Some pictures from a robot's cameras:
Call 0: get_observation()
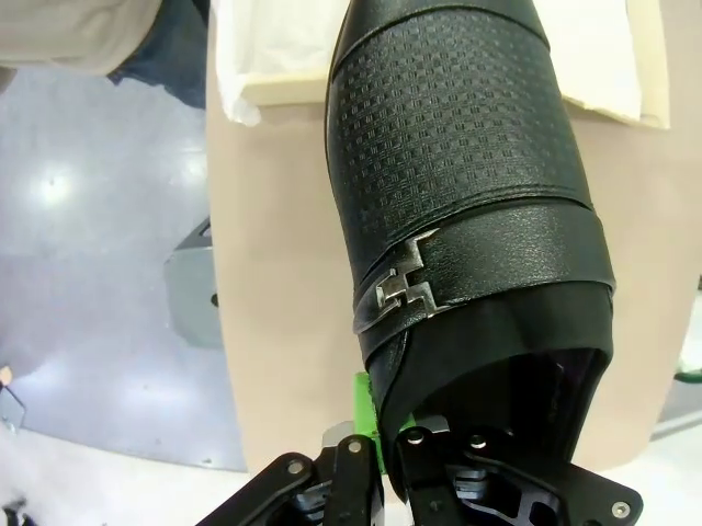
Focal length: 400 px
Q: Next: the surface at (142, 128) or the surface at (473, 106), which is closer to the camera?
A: the surface at (473, 106)
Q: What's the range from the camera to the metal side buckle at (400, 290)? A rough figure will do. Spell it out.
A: eleven centimetres
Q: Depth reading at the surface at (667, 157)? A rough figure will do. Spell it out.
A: thirty-five centimetres
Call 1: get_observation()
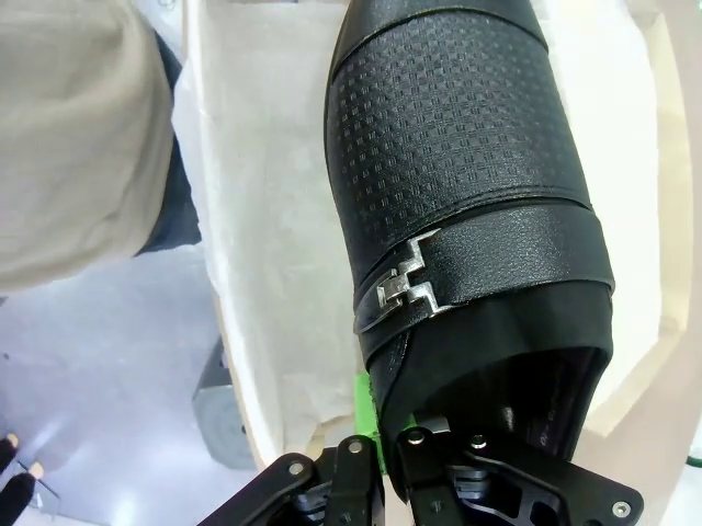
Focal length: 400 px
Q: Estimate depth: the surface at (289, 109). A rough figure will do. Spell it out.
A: twenty-nine centimetres
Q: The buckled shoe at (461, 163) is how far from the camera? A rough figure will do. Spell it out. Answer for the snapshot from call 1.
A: eleven centimetres
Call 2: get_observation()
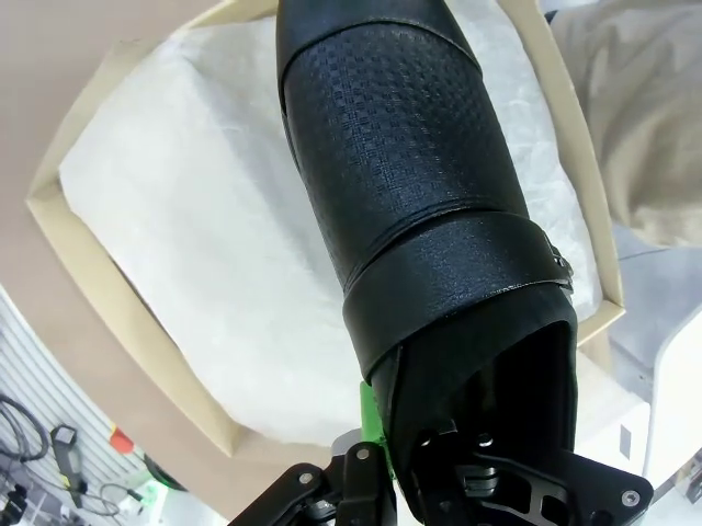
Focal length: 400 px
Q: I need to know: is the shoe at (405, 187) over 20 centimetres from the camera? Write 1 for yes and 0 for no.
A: 0
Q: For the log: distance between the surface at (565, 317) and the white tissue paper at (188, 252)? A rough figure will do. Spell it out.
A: twenty-five centimetres
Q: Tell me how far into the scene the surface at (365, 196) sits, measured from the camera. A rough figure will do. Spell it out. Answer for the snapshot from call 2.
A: eleven centimetres
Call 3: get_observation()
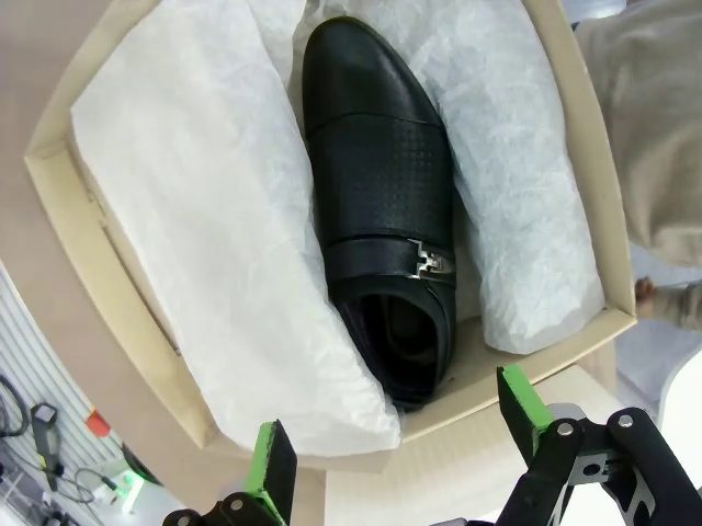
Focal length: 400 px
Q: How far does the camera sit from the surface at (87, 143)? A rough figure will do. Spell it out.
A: twenty-seven centimetres
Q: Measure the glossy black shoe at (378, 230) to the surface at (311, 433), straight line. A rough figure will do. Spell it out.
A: seventeen centimetres
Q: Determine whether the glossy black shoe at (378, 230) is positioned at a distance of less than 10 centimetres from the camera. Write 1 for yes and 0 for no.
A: 0
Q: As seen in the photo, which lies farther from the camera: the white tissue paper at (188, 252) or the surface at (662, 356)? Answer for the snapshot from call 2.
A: the surface at (662, 356)
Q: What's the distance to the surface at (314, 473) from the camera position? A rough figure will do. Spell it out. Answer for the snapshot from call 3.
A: forty-three centimetres
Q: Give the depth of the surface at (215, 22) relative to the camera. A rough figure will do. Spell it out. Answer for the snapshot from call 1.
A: twenty-one centimetres
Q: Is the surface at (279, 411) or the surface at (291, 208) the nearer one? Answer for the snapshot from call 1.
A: the surface at (279, 411)
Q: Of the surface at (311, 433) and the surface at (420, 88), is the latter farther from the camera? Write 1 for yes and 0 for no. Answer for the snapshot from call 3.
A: 0
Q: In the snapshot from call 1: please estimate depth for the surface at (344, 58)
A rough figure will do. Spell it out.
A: thirteen centimetres
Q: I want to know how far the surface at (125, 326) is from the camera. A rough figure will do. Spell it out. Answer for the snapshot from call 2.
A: thirty-three centimetres
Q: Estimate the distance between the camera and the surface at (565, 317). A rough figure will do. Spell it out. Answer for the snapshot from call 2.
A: ten centimetres
